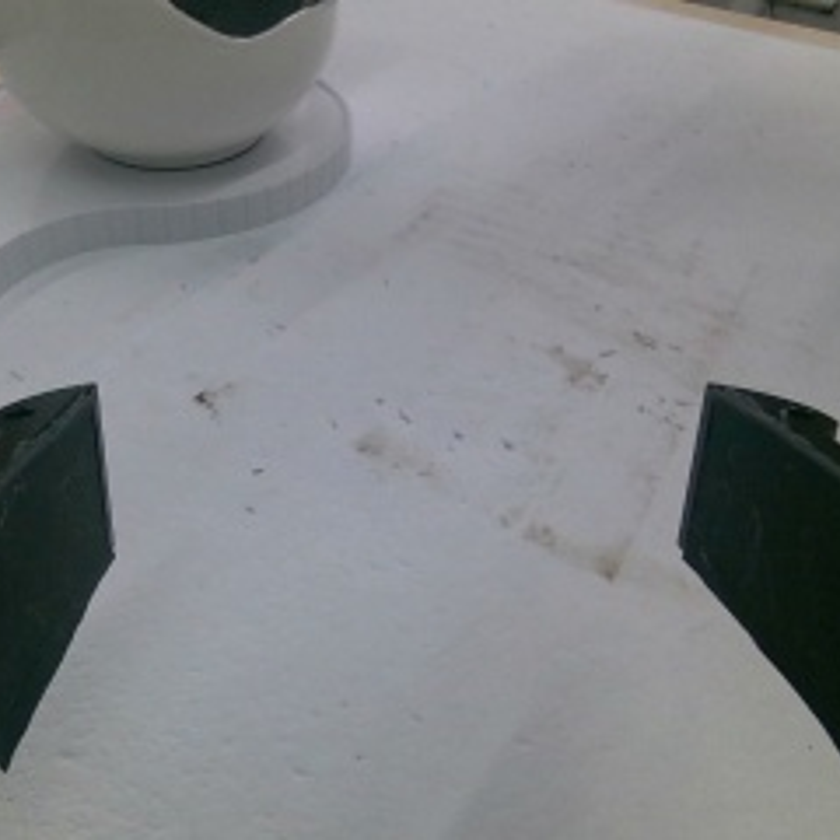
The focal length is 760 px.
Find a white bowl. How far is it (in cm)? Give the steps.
Location: (166, 92)
Endpoints: (8, 84), (309, 84)
Apparent span = 309 - 8 = 301 px
Real span ≈ 10.8 cm
Distance = focal length * real span / apparent span = 760 * 10.8 / 301 = 27.3 cm
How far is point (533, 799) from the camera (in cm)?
14.6
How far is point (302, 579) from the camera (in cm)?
18.0
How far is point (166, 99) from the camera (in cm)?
25.8
